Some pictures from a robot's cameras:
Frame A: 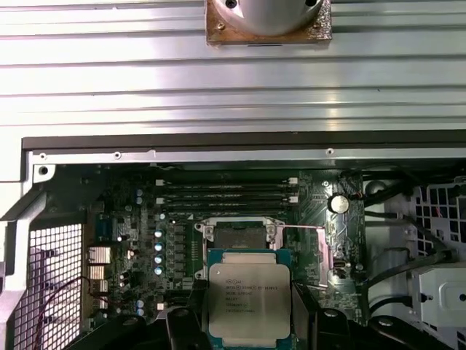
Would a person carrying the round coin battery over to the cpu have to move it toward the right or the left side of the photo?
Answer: Left
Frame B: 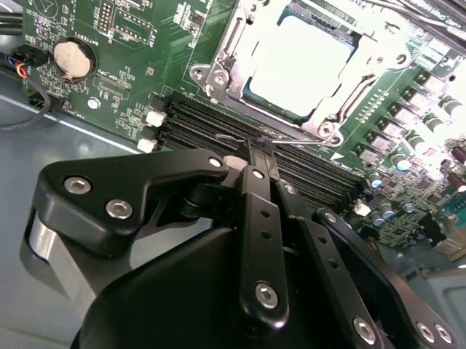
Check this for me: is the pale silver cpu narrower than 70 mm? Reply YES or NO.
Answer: YES
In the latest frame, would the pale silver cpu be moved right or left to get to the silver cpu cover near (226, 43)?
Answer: Left
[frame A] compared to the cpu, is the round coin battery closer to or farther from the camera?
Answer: Farther
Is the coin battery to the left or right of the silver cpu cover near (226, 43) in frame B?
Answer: Left
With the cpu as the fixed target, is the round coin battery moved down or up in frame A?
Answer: Down
